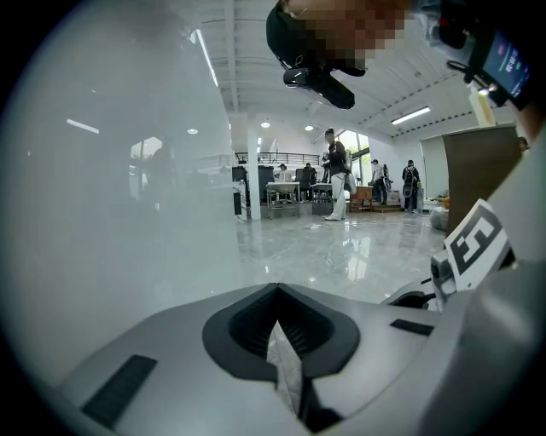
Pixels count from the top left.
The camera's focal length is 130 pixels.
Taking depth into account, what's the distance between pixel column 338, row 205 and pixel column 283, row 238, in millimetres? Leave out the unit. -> 1447
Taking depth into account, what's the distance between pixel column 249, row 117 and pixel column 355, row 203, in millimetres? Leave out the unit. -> 3757
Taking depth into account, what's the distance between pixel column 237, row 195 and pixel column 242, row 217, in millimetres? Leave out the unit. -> 435
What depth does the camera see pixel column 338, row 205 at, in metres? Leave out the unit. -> 2.150
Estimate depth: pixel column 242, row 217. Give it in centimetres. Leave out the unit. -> 243.0
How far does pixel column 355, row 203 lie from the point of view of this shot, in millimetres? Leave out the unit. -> 3518
